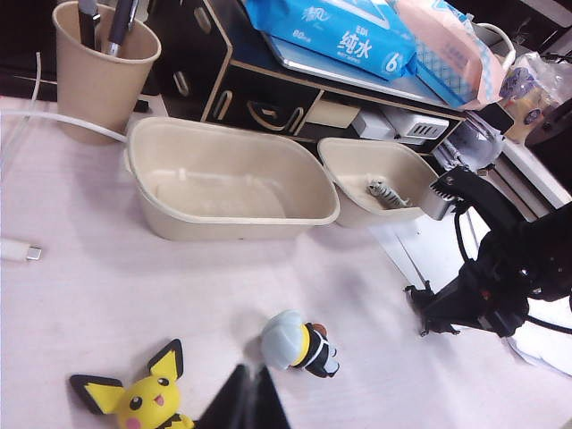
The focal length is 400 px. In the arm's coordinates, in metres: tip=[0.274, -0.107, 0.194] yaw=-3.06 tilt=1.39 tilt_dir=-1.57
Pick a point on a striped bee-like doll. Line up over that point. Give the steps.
Striped bee-like doll: at (299, 341)
Where the gripper would land: below the picture
Offset right in the picture ≈ 0.077 m
Offset up in the picture ≈ 0.106 m
Picture right, in the arm's axes = (cos(yaw), sin(yaw)) = (cos(-3.06), sin(-3.06)) = (-0.997, -0.082)
Picture up, in the arm's axes = (-sin(yaw), cos(yaw)) = (0.082, -0.997)
Move = offset right × picture right + offset up × picture up = 0.077 × (-0.997, -0.082) + 0.106 × (0.082, -0.997) = (-0.068, -0.112) m
Goal = tip + move = (0.274, -0.107) + (-0.068, -0.112) = (0.206, -0.219) m
Distance to move = √((-0.068)² + (-0.112)²) = 0.131 m
Lined up to begin with (within 0.02 m)? 0.131 ≥ 0.02, so no
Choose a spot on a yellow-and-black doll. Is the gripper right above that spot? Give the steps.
Yellow-and-black doll: at (147, 397)
Where the gripper would land: below the picture
Offset right in the picture ≈ -0.009 m
Offset up in the picture ≈ 0.053 m
Picture right, in the arm's axes = (cos(yaw), sin(yaw)) = (cos(-3.06), sin(-3.06)) = (-0.997, -0.082)
Picture up, in the arm's axes = (-sin(yaw), cos(yaw)) = (0.082, -0.997)
Move = offset right × picture right + offset up × picture up = -0.009 × (-0.997, -0.082) + 0.053 × (0.082, -0.997) = (0.013, -0.052) m
Goal = tip + move = (0.274, -0.107) + (0.013, -0.052) = (0.287, -0.159) m
Distance to move = √(0.013² + (-0.052)²) = 0.054 m
Lined up (within 0.02 m)? 0.054 ≥ 0.02, so no
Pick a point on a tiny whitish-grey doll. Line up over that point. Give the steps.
Tiny whitish-grey doll: at (386, 191)
Where the gripper would land: below the picture
Offset right in the picture ≈ 0.201 m
Offset up in the picture ≈ 0.358 m
Picture right, in the arm's axes = (cos(yaw), sin(yaw)) = (cos(-3.06), sin(-3.06)) = (-0.997, -0.082)
Picture up, in the arm's axes = (-sin(yaw), cos(yaw)) = (0.082, -0.997)
Move = offset right × picture right + offset up × picture up = 0.201 × (-0.997, -0.082) + 0.358 × (0.082, -0.997) = (-0.171, -0.373) m
Goal = tip + move = (0.274, -0.107) + (-0.171, -0.373) = (0.103, -0.480) m
Distance to move = √((-0.171)² + (-0.373)²) = 0.410 m
Lined up to begin with (within 0.02 m)? 0.410 ≥ 0.02, so no
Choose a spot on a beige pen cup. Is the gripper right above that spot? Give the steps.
Beige pen cup: at (99, 80)
Where the gripper would land: below the picture
Offset right in the picture ≈ -0.112 m
Offset up in the picture ≈ 0.242 m
Picture right, in the arm's axes = (cos(yaw), sin(yaw)) = (cos(-3.06), sin(-3.06)) = (-0.997, -0.082)
Picture up, in the arm's axes = (-sin(yaw), cos(yaw)) = (0.082, -0.997)
Move = offset right × picture right + offset up × picture up = -0.112 × (-0.997, -0.082) + 0.242 × (0.082, -0.997) = (0.132, -0.232) m
Goal = tip + move = (0.274, -0.107) + (0.132, -0.232) = (0.406, -0.339) m
Distance to move = √(0.132² + (-0.232)²) = 0.267 m
Lined up (within 0.02 m)? 0.267 ≥ 0.02, so no
